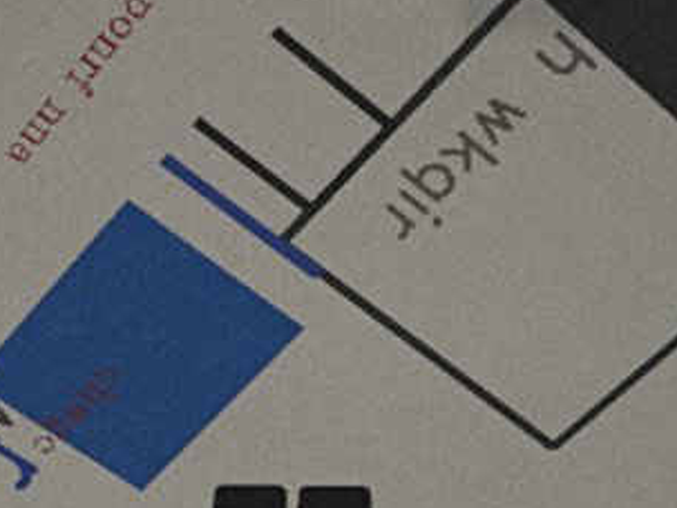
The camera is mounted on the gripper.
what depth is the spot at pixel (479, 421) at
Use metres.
Somewhere near 0.156m.
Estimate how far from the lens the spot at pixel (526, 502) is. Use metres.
Roughly 0.163m from the viewpoint.
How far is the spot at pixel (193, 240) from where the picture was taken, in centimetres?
It's about 14.1cm away.
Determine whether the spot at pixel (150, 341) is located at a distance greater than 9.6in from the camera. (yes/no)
no
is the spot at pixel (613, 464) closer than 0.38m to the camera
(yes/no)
yes
